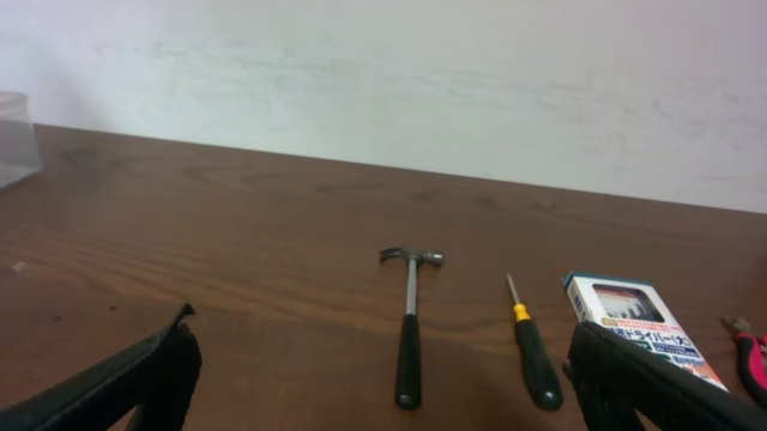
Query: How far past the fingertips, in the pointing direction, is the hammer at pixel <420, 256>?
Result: Approx. 11.1 in.
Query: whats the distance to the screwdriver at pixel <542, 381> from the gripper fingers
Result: Approx. 9.3 in.
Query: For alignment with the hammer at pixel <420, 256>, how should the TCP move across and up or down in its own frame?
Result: 1.6 in right / 5.5 in down.
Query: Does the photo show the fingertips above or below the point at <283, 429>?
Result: Above.
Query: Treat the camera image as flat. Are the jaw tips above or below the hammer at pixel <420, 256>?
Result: Below.
